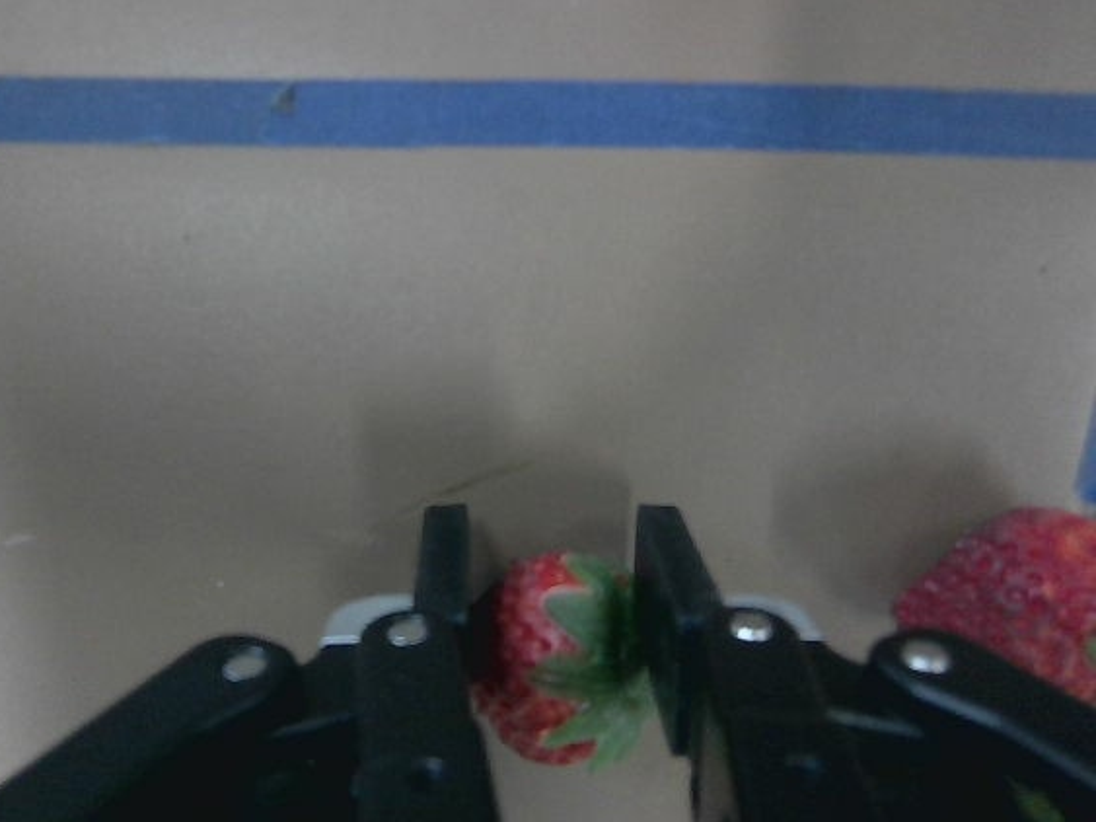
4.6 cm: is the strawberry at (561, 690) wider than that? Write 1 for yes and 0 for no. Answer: 0
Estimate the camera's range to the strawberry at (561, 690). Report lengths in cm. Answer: ~13.6 cm
